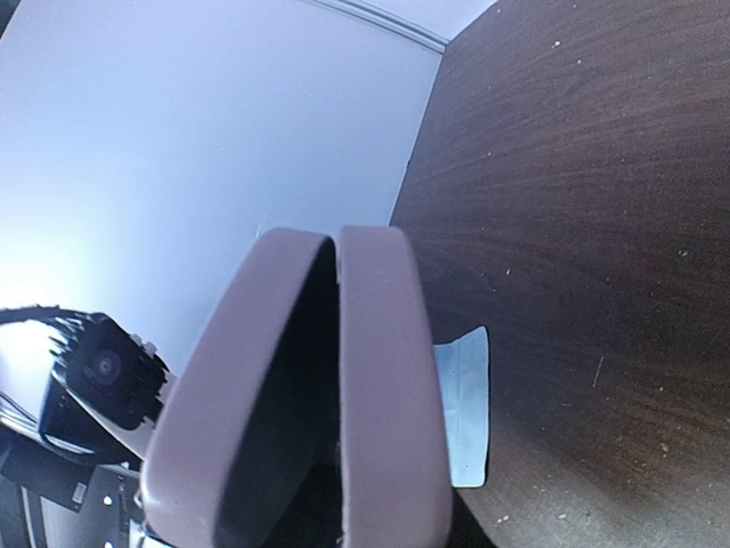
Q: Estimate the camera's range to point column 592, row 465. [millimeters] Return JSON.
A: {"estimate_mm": 173}
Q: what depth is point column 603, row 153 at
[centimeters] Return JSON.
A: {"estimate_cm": 23.2}
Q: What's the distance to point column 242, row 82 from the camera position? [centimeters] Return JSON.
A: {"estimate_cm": 61.9}
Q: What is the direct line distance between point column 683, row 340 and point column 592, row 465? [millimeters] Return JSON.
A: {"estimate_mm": 84}
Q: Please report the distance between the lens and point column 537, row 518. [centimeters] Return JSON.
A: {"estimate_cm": 19.1}
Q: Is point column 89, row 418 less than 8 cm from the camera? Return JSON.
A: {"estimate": false}
